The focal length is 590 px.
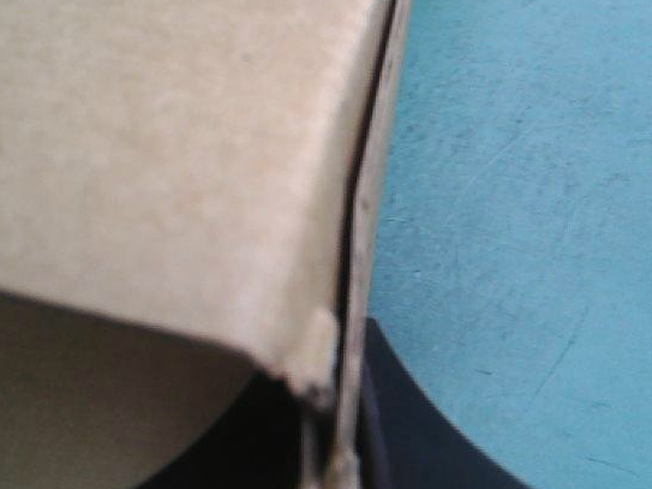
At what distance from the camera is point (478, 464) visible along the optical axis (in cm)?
7.4

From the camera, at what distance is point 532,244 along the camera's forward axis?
0.872ft

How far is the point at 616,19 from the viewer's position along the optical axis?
0.998 ft

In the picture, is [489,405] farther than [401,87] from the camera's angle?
No

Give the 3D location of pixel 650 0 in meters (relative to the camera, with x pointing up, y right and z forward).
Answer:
(0.128, 0.170, 0.307)

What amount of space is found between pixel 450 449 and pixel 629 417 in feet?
0.643

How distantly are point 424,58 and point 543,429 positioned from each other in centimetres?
18.2

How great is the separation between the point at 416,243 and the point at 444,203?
24 mm

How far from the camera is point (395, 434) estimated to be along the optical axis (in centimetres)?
8.0

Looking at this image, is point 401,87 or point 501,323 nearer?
point 501,323

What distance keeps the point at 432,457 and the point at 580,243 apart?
0.708 ft

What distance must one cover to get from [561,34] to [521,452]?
0.672 ft

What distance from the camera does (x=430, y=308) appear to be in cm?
25.8

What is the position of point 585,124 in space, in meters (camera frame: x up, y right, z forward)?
(0.058, 0.125, 0.285)

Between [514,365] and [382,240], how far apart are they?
2.97 inches

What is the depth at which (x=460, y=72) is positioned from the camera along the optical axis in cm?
29.8

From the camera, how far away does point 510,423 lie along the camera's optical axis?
24.1cm

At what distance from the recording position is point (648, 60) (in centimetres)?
29.5

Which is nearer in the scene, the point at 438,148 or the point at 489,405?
the point at 489,405

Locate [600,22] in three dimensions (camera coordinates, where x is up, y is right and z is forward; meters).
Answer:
(0.115, 0.143, 0.304)

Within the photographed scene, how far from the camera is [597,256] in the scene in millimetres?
262
